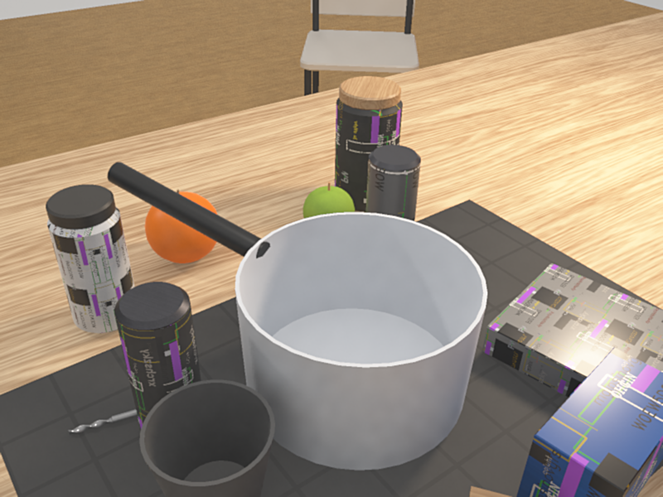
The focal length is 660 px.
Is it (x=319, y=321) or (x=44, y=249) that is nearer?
(x=319, y=321)

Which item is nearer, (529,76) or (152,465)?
(152,465)

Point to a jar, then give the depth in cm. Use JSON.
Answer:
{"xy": [89, 253], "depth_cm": 57.9}

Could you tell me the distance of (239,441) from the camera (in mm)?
502

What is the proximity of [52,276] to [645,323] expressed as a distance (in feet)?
1.981

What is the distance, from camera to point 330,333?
63.7 cm

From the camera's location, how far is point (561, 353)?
22.84 inches

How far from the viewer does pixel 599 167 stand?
939mm

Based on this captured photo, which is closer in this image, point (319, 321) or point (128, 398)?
point (128, 398)

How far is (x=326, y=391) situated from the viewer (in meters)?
0.466

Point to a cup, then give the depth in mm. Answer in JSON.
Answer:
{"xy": [209, 440], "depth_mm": 505}

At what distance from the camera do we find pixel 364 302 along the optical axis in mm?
663

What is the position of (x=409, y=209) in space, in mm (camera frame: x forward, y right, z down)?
(680, 81, -41)

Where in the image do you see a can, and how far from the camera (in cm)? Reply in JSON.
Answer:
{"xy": [157, 342], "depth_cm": 45.9}

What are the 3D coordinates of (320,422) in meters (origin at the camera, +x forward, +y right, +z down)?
(0.488, -0.008, 0.129)

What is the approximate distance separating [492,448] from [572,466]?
100mm

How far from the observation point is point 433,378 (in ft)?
1.551

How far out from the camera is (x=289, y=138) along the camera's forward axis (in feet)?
3.287

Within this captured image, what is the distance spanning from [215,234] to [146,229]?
162mm

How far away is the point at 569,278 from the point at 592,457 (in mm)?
266
